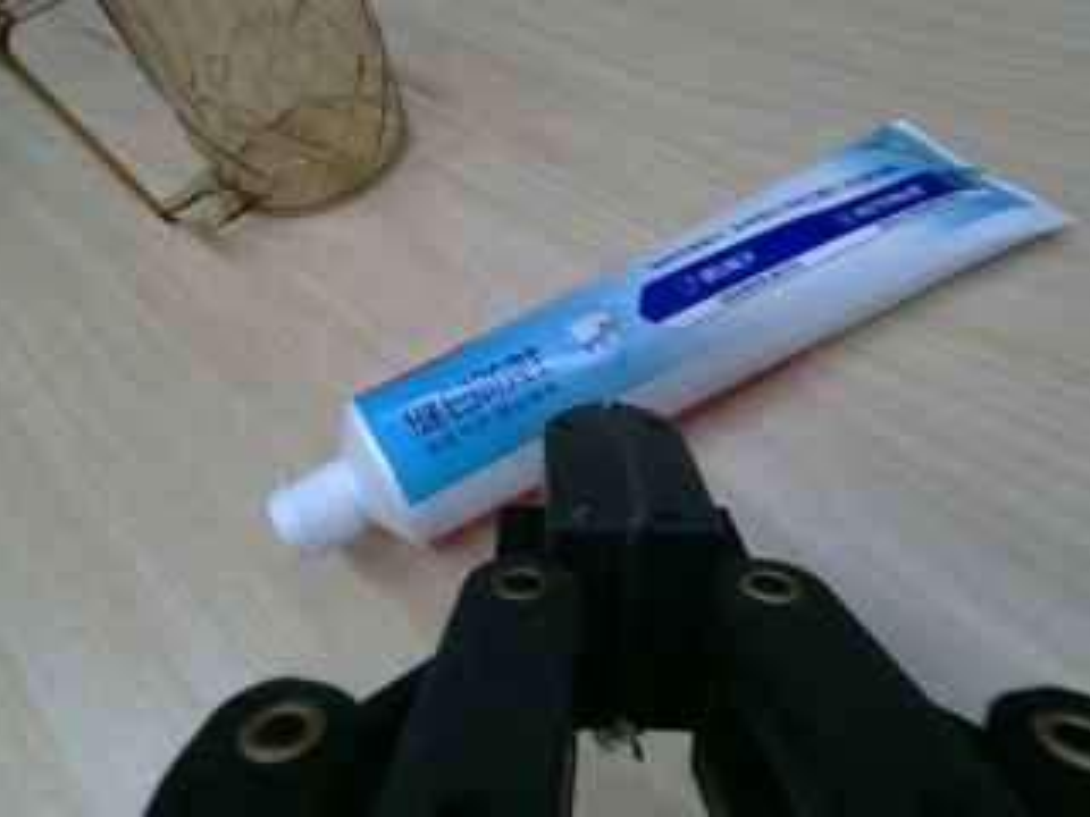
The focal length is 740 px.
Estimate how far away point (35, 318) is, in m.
0.25
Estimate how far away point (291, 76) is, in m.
0.22
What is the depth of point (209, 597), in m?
0.18
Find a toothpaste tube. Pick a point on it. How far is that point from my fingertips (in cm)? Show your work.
Where the fingertips would meet: at (588, 451), depth ≈ 11.2 cm
Toothpaste tube: at (890, 216), depth ≈ 18.3 cm
Ahead = object depth - fingertip depth = 18.3 - 11.2 = 7.1 cm
Right of the fingertips ≈ 8.0 cm
Down from the fingertips ≈ -5.4 cm
Distance = √(ahead² + right² + down²) = √(7.1² + 8.0² + (-5.4)²) = 12.0 cm
